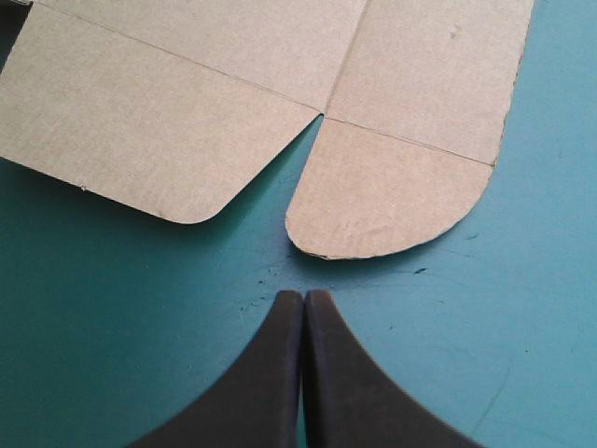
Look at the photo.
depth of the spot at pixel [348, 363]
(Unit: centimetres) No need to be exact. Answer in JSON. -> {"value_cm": 8}
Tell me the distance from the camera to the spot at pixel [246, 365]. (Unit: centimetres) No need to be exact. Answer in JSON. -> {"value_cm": 8}
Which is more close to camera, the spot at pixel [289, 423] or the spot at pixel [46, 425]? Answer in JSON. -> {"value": "spot at pixel [289, 423]"}
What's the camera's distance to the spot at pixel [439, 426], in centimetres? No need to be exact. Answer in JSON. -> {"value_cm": 7}
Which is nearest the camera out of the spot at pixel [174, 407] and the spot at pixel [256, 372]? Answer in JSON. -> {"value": "spot at pixel [256, 372]"}
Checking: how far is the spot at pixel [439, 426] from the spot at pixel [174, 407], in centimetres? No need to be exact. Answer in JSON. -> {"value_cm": 17}
